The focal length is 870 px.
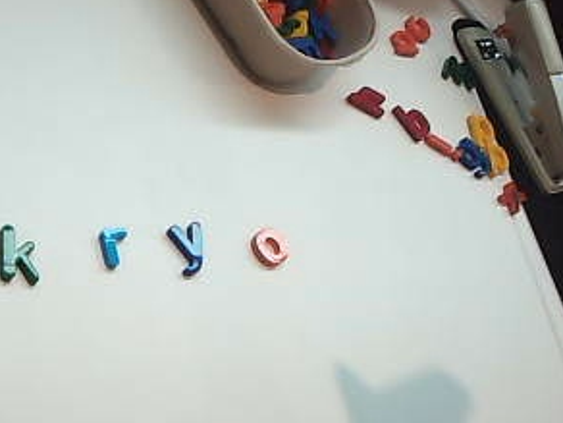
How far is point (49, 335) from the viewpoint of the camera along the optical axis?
1.473ft

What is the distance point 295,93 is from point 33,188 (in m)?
0.236

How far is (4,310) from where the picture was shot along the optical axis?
0.441m

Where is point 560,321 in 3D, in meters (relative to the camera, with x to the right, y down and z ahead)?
(0.212, 0.086, 0.702)

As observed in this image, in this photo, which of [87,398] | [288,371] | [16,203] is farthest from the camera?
[288,371]

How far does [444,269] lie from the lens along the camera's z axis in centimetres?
65.6

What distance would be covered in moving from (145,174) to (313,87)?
0.590 ft

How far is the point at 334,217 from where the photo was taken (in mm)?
616

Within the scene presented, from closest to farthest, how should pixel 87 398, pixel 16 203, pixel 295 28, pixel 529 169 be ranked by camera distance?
pixel 87 398, pixel 16 203, pixel 295 28, pixel 529 169

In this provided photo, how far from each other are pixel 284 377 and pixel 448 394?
132 mm

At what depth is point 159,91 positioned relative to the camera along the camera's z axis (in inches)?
22.73

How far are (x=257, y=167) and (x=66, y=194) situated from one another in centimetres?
14.7

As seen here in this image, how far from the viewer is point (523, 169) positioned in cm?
76.6

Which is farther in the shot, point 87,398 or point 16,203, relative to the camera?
point 16,203

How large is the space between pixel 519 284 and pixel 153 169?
0.312 meters

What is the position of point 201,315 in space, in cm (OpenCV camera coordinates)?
(-4.7, 6.1, 51.2)

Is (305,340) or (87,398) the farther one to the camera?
(305,340)

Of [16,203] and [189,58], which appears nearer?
[16,203]

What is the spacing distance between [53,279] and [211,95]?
0.636 ft

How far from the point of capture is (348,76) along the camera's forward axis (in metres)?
0.697

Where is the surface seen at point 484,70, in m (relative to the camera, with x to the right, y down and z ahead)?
(0.170, -0.118, 0.787)

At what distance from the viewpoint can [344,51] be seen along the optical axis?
65.5 cm

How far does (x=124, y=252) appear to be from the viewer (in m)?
0.503
